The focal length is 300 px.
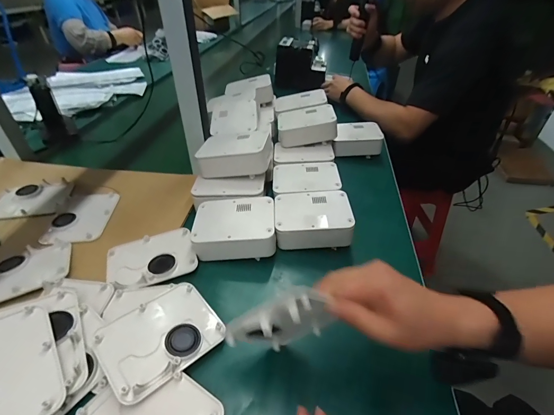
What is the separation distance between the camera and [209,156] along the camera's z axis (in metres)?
0.53

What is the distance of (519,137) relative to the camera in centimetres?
213.8

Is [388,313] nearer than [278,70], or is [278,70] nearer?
[388,313]

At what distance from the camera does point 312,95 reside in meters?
0.76

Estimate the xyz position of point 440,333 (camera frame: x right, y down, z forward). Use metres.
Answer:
(0.146, 0.113, 0.266)

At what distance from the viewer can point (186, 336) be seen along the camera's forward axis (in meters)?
0.35

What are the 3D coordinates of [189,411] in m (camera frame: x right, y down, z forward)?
(-0.086, 0.201, 0.293)

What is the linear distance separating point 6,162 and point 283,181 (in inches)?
24.32

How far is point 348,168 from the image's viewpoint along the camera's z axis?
29.25 inches

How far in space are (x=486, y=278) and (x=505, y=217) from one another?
519 millimetres

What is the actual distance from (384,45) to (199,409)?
1.26 meters

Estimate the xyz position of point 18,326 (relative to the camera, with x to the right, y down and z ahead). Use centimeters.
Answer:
(-27.8, 12.8, 32.0)

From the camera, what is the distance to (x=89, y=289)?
40.0 centimetres

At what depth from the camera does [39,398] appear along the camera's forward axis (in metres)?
0.28

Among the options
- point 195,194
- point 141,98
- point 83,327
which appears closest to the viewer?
point 83,327

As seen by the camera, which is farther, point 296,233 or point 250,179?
point 250,179

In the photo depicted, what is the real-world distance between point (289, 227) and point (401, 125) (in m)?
0.54

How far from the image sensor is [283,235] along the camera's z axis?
474mm

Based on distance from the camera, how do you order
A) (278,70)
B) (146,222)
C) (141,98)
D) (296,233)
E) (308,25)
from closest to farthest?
(296,233), (146,222), (141,98), (278,70), (308,25)

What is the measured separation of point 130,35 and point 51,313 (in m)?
1.68

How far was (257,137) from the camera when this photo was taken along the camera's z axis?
1.824ft

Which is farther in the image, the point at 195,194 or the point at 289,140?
the point at 289,140

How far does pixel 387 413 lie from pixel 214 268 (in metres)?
0.29
